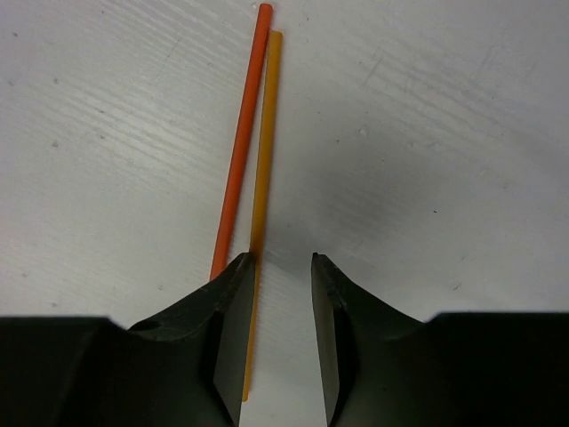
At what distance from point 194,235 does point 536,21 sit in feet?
0.476

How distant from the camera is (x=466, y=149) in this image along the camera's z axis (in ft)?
0.428

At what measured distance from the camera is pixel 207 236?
153mm

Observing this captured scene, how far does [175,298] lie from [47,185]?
7.5 centimetres

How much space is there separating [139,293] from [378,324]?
5.22 inches

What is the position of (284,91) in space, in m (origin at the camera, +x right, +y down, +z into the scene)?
(0.001, -0.043, 0.124)

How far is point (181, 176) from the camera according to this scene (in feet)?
0.461

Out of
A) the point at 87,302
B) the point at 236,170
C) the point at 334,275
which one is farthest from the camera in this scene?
the point at 87,302

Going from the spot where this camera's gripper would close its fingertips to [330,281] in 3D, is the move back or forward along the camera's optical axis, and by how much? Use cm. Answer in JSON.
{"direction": "back", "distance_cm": 4.3}

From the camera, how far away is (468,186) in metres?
0.137

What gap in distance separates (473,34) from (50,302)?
21.7 cm

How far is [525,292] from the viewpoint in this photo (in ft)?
0.525

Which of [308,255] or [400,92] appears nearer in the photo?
[400,92]

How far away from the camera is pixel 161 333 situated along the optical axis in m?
0.040

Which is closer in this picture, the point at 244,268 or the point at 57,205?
the point at 244,268

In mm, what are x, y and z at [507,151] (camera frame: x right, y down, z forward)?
(85, -23, 130)

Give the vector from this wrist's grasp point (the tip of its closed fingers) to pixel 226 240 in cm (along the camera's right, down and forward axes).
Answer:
(-2.4, -0.8, 0.3)

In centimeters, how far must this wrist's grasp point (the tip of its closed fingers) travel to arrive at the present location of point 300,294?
2.7

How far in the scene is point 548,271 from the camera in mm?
154

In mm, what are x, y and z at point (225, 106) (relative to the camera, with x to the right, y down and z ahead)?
(-20, -38, 127)

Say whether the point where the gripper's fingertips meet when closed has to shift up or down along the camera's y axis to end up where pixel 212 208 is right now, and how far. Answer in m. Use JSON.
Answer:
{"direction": "up", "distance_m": 0.022}

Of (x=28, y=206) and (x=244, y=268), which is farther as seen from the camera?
(x=28, y=206)

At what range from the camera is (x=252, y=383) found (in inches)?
7.79

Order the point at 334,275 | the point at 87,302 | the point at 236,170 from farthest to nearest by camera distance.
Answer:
the point at 87,302, the point at 236,170, the point at 334,275

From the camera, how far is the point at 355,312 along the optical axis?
0.083 m

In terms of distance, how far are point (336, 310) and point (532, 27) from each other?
111 mm

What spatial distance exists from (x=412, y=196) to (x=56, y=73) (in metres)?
0.141
